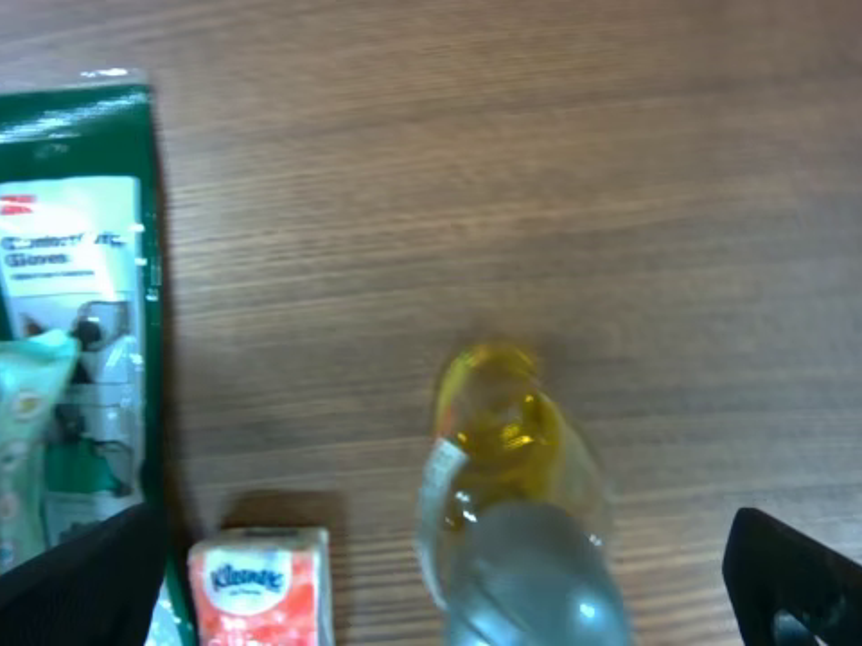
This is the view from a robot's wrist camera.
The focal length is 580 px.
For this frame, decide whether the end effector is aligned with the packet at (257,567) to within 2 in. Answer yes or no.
No
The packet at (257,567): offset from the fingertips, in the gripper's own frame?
Left: 3.0 in, down: 4.6 in, forward: 4.0 in
